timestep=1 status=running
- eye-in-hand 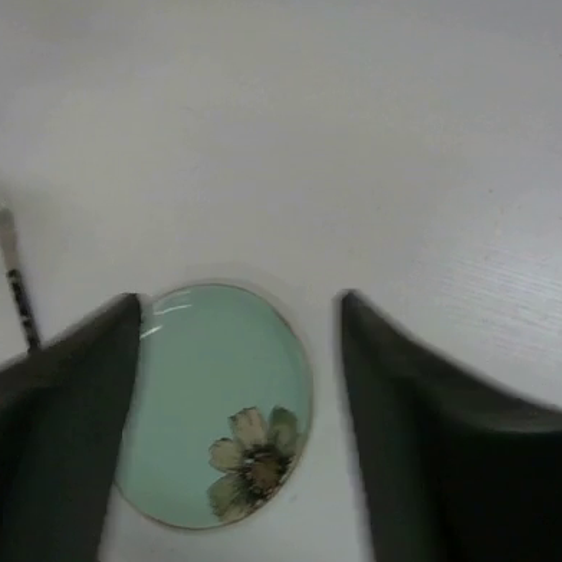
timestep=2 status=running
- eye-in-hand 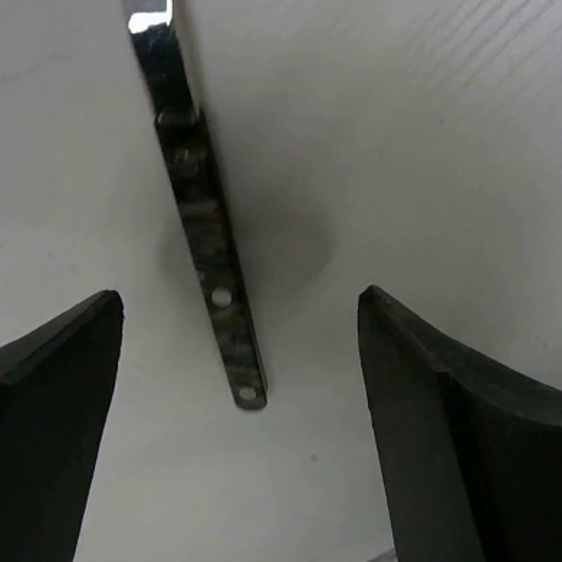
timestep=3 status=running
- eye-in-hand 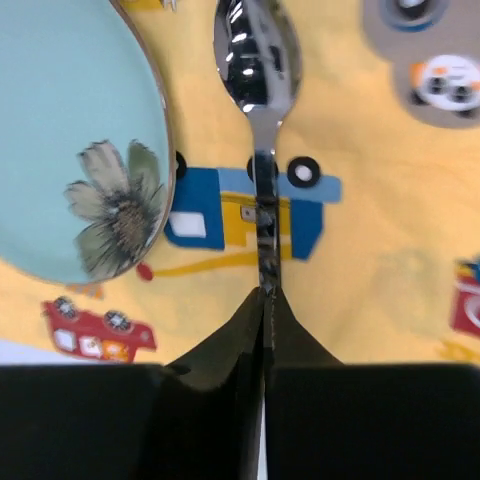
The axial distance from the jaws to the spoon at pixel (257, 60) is 10 centimeters.
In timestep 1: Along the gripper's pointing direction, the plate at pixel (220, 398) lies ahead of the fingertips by 12 centimeters.
